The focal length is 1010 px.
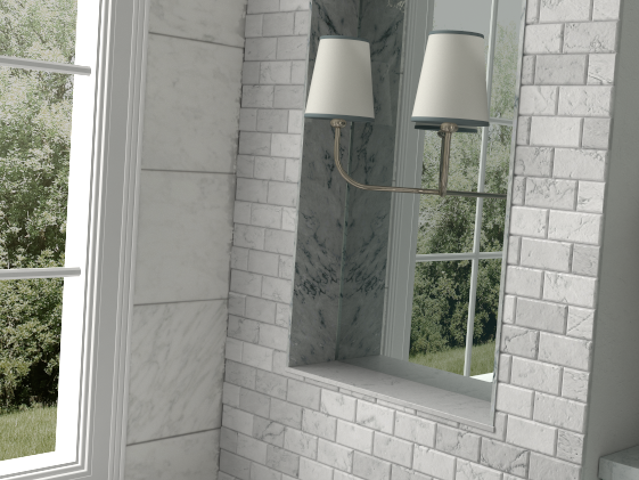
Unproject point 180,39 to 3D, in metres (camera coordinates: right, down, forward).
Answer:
(-0.38, -0.55, 2.76)

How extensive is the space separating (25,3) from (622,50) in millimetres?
6639

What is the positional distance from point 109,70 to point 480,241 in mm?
1047

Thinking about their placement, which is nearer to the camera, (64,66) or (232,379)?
(64,66)

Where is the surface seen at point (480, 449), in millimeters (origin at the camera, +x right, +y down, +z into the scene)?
(371, 483, 2326)

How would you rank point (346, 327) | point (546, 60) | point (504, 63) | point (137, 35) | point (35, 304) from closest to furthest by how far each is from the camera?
1. point (546, 60)
2. point (504, 63)
3. point (137, 35)
4. point (346, 327)
5. point (35, 304)

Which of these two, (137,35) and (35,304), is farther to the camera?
(35,304)

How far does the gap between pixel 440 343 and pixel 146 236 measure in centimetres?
84

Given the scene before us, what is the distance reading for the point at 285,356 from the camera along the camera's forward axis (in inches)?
110

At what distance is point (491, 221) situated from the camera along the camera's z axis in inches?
98.9

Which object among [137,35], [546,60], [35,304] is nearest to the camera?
[546,60]

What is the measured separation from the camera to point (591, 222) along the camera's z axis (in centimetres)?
210

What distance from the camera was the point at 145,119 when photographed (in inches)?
107

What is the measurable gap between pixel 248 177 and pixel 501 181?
0.78m

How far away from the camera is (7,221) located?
7973 mm

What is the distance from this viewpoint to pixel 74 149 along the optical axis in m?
2.68

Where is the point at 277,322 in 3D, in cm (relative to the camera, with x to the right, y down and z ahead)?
(-12, 23, 282)

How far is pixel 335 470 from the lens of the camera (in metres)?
2.67

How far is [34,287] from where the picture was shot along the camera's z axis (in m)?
8.20

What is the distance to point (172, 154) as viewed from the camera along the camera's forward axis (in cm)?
279

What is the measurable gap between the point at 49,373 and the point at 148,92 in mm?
6109

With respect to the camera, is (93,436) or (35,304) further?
(35,304)

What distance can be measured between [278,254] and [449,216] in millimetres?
508
